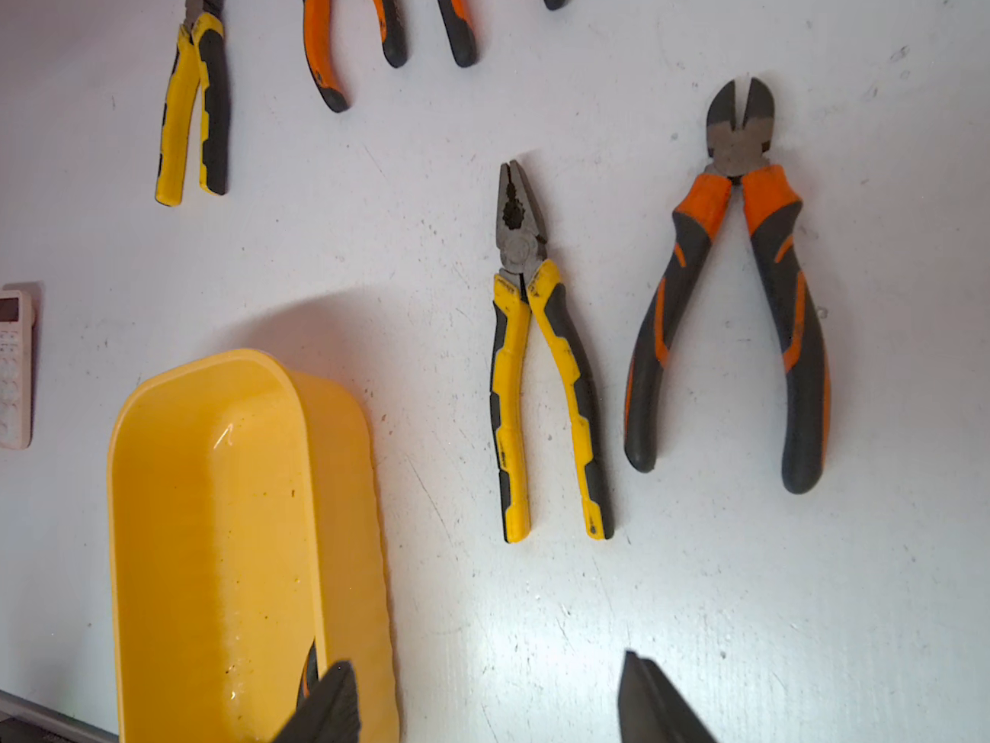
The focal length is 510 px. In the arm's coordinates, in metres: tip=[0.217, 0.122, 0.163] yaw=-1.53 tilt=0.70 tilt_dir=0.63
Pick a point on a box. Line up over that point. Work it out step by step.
Box: at (216, 493)
Where the gripper would land: (649, 550)
Error right in the image ≈ -0.294 m
Error up in the image ≈ 0.014 m
Image right, in the arm's axes = (cos(yaw), sin(yaw)) = (cos(-1.53), sin(-1.53)) = (0.041, -0.999)
Image up, in the arm's axes = (-sin(yaw), cos(yaw)) = (0.999, 0.041)
Move = error right * image right + error up * image up = -0.294 * (0.041, -0.999) + 0.014 * (0.999, 0.041) = (0.002, 0.294) m
Goal = tip + move = (0.217, 0.122) + (0.002, 0.294) = (0.219, 0.416) m
Distance to move = sqrt(0.002^2 + 0.294^2) = 0.294 m
Lined up before the move (within 0.02 m)? 0.294 >= 0.02, so no
